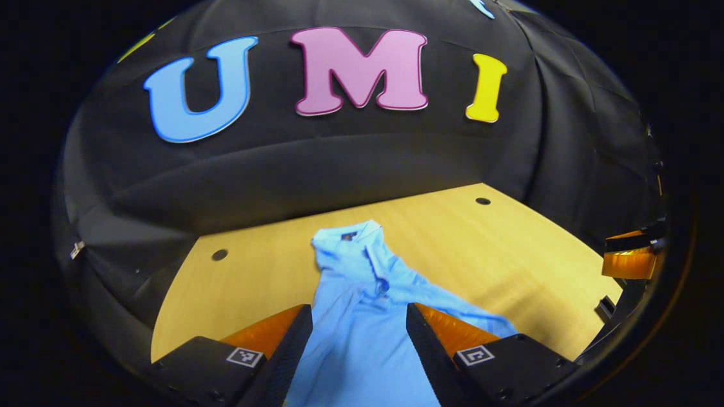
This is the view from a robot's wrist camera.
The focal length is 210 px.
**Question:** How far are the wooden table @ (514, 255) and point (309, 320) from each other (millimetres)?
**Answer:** 470

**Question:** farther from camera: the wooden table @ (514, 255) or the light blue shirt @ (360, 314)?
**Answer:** wooden table

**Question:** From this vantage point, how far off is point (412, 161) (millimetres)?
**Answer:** 585

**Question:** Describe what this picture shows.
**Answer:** A light blue collared shirt lies on a light wooden table between the gripper's fingers, with a black backdrop behind it showing the colourful letters U, M and I.

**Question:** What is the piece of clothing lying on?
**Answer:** a light wooden table

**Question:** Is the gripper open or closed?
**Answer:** open

